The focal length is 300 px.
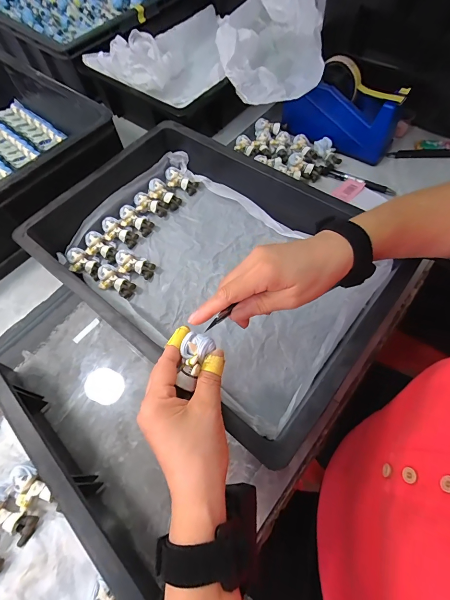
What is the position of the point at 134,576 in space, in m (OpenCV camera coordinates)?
(-0.072, 0.220, 0.243)

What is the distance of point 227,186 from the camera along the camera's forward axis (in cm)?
51.9

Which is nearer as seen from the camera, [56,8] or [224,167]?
[224,167]

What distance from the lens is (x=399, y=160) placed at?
1.739ft

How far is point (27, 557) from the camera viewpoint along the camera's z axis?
0.966 feet

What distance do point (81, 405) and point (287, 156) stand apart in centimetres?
52.8

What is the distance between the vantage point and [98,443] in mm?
374

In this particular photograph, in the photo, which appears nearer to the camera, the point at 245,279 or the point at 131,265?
the point at 245,279

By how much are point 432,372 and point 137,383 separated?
33.4cm

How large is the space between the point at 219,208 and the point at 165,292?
0.188 metres

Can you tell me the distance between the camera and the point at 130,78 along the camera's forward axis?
2.064 ft

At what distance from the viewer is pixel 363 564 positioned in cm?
26.7

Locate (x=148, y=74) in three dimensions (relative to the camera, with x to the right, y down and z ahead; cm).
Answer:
(-15.7, -46.3, 62.5)

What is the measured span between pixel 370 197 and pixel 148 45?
0.587 metres

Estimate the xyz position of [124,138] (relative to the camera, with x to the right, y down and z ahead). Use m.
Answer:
(-0.219, -0.353, 0.666)

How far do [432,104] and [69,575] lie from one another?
77.0 cm

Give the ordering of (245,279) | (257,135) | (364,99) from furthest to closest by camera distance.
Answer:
(257,135) → (364,99) → (245,279)

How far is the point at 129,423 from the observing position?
382 mm

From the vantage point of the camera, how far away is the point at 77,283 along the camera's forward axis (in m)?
0.372

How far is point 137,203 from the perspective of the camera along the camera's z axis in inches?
20.91

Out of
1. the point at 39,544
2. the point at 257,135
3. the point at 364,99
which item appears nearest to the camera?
the point at 39,544

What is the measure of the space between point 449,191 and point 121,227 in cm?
44.6

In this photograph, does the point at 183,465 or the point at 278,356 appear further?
the point at 278,356
